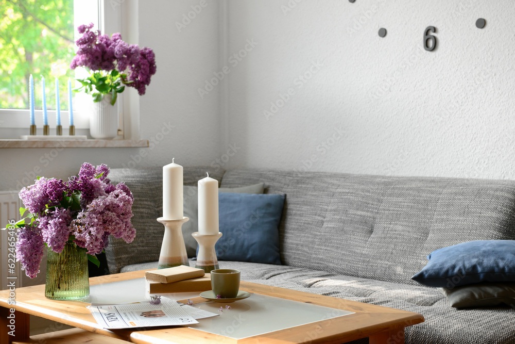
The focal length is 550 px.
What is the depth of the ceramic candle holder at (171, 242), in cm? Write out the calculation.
Edges: (162, 217), (162, 268)
True span ≈ 14.4 cm
Span in the image = 268 - 217 = 51 px
Depth = focal length * true span / span in the image = 550 * 14.4 / 51 = 155.3 cm
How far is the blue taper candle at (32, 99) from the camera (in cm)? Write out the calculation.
Edges: (31, 74), (32, 125)
True span ≈ 24.5 cm
Span in the image = sqrt((32 - 31)^2 + (125 - 74)^2) = 51 px
Depth = focal length * true span / span in the image = 550 * 24.5 / 51 = 264.2 cm
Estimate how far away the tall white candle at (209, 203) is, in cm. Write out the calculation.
Edges: (208, 172), (207, 234)
True span ≈ 17.1 cm
Span in the image = sqrt((208 - 207)^2 + (234 - 172)^2) = 62 px
Depth = focal length * true span / span in the image = 550 * 17.1 / 62 = 151.7 cm
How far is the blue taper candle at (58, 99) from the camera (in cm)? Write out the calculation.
Edges: (56, 77), (58, 125)
True span ≈ 23.8 cm
Span in the image = sqrt((58 - 56)^2 + (125 - 77)^2) = 48 px
Depth = focal length * true span / span in the image = 550 * 23.8 / 48 = 272.7 cm
